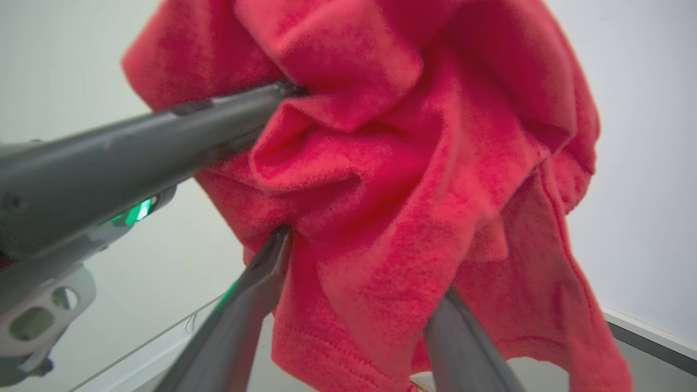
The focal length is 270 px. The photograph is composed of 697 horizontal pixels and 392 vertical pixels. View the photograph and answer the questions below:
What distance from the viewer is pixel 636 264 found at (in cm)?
48.4

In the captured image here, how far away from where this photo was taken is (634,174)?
0.43 metres

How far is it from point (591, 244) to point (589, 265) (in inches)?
2.05

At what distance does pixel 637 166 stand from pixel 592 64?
0.19 m

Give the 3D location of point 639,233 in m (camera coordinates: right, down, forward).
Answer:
(0.533, 0.030, 0.457)

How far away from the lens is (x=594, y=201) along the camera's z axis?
1.626ft

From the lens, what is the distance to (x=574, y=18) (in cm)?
39.9

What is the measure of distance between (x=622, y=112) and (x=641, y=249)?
0.26 metres

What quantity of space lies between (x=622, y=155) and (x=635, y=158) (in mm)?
18

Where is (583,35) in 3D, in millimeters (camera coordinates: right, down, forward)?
(376, -290, 398)

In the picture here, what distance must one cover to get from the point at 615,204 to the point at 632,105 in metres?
0.18

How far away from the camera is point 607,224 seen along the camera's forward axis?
1.628ft

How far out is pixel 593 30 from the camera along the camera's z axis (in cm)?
38.5

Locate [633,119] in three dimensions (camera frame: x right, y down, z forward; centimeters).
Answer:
(45.5, -15.5, 39.6)

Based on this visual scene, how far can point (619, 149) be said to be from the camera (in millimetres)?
429

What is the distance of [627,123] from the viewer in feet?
1.33

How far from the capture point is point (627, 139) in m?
0.41
